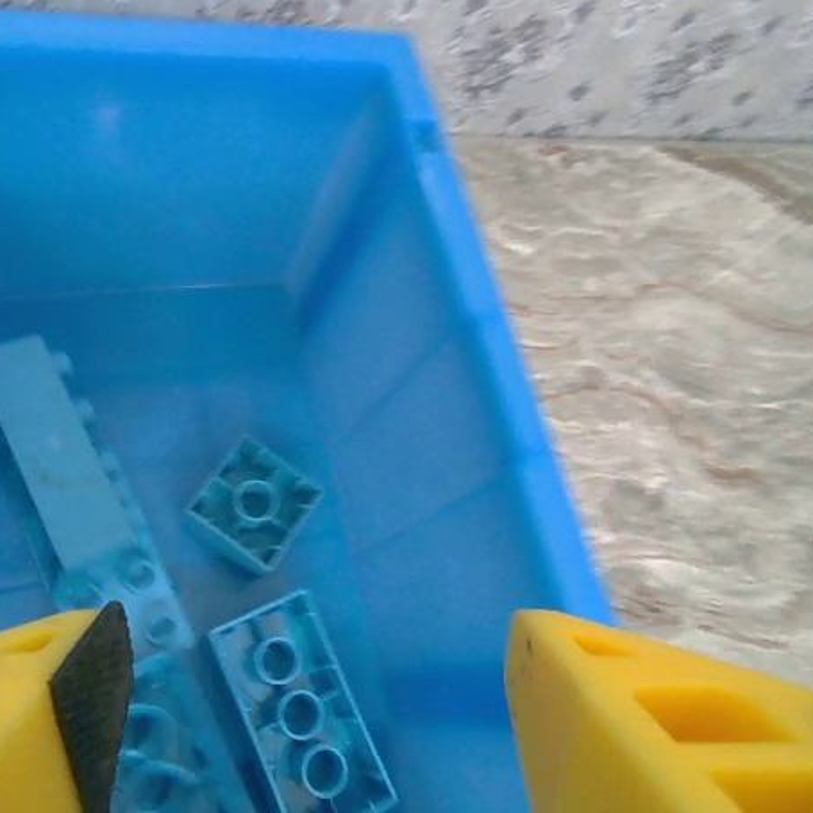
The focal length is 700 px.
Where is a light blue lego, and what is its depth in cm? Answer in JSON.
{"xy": [277, 660], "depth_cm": 20.5}
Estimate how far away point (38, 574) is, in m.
0.215
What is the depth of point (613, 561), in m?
0.274
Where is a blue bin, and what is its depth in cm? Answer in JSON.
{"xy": [220, 213], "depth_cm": 23.3}
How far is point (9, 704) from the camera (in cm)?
6.5
